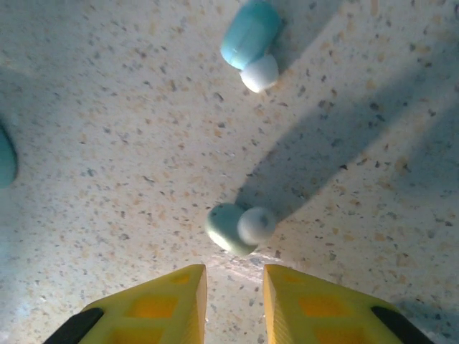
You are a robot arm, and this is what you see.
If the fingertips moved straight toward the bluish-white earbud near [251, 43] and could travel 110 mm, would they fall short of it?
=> no
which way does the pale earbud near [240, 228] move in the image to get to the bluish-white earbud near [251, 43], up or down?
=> up
